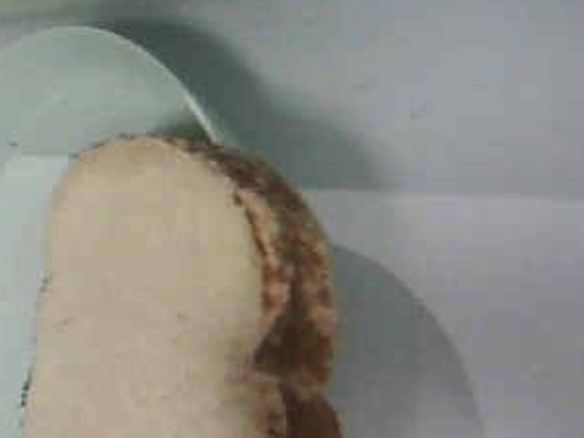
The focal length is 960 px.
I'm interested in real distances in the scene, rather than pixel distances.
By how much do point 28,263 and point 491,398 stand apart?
0.537ft

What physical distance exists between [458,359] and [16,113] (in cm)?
16.4

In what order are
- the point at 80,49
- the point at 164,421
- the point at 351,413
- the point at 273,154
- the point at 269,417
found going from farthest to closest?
the point at 80,49 → the point at 273,154 → the point at 351,413 → the point at 164,421 → the point at 269,417

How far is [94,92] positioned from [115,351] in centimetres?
9.0

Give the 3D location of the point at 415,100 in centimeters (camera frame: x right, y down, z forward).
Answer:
(2.6, -2.5, 20.0)

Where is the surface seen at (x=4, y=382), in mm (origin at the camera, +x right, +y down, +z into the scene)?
(-89, 51, 296)

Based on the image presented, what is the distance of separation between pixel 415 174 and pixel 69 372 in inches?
3.47

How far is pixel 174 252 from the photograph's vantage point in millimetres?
184

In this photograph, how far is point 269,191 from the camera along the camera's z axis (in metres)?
0.174

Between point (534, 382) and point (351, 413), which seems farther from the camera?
point (351, 413)

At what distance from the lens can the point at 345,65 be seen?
0.213m

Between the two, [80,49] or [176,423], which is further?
[80,49]

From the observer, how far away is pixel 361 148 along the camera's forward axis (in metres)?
0.207

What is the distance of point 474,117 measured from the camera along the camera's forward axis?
0.625ft

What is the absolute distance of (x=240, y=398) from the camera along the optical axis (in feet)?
0.543

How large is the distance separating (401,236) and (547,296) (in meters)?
0.035

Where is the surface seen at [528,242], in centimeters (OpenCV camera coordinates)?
(4.4, 0.4, 17.9)

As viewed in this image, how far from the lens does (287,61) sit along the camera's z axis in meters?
0.225

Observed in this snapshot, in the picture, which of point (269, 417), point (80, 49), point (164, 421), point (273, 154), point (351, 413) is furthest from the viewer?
point (80, 49)

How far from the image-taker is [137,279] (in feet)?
0.634

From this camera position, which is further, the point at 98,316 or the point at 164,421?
the point at 98,316

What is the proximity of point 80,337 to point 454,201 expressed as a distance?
0.086m

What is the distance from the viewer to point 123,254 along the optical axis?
0.198 meters
